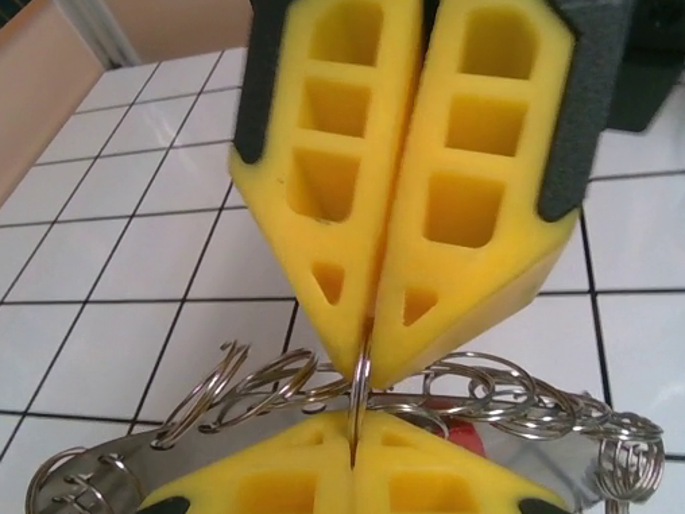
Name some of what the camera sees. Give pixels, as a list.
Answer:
- keyring (359, 383)

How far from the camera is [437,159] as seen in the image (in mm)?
77

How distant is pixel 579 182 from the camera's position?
7.2 cm

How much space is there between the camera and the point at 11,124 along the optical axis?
0.661m

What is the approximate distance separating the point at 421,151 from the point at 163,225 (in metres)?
0.454

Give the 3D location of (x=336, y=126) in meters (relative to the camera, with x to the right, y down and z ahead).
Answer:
(-0.001, -0.022, 0.088)

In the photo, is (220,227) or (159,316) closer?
(159,316)

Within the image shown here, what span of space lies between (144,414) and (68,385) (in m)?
0.082

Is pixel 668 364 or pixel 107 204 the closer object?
pixel 668 364

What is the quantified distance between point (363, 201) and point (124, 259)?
0.449 meters

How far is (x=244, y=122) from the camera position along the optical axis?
8.4cm

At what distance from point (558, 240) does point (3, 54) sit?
0.779m

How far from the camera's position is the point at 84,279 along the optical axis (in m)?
0.480

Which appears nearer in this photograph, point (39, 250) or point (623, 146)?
point (623, 146)

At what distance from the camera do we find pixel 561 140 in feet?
0.238

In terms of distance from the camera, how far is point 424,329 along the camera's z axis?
0.077m

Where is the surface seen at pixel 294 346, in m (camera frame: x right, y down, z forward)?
(-0.033, 0.061, 0.371)

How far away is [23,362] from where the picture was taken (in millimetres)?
437
